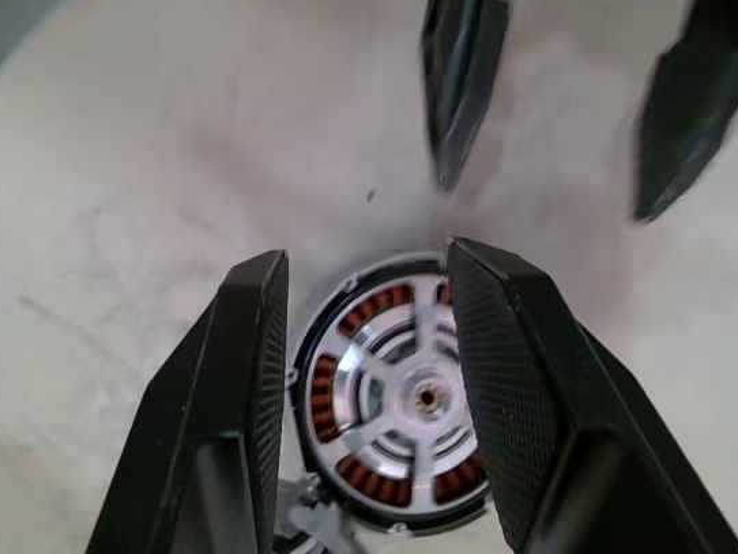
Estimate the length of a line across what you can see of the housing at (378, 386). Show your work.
Actual size ~ 8.8 cm
Opposite edges: (357, 274), (405, 528)
Apparent size = sqrt((405 - 357)**2 + (528 - 274)**2) = 258 px
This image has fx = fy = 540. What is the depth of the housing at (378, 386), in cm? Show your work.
Distance = focal length * actual size / apparent size = 540 * 8.8 / 258 = 18.4 cm
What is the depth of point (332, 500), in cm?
18.2
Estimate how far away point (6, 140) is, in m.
0.194
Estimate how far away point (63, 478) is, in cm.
19.5
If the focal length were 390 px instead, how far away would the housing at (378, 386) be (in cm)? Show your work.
Distance = focal length * actual size / apparent size = 390 * 8.8 / 258 = 13.3 cm
